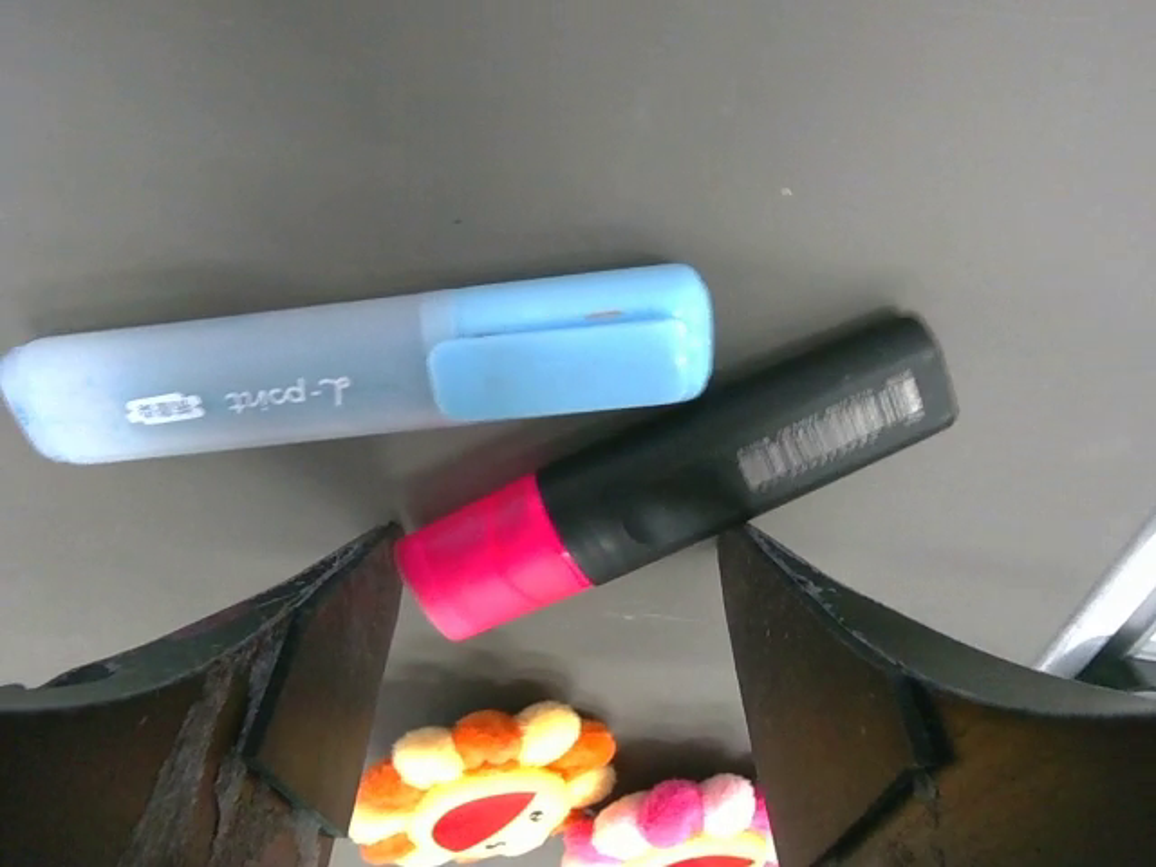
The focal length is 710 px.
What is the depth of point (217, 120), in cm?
10.8
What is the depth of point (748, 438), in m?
0.13
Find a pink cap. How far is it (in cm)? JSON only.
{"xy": [488, 564], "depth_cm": 13.5}
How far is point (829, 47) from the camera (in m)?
0.11
